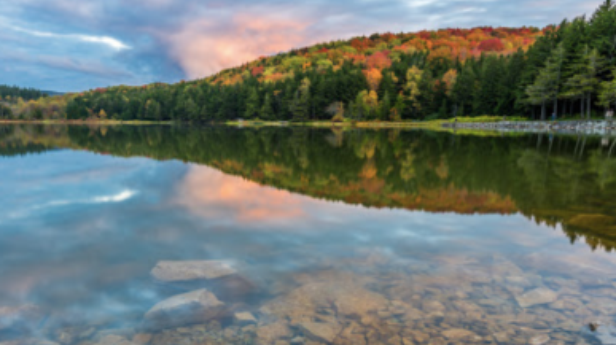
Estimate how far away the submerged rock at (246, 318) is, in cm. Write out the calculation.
Opposite edges: (235, 320), (256, 318)
Real size ≈ 28.1 cm
Size in pixels = √((256 − 235)² + (320 − 318)²) = 21 px
Focal length ≈ 390 px
Depth = focal length × real size / size in pixels = 390 × 28.1 / 21 = 521.9 cm
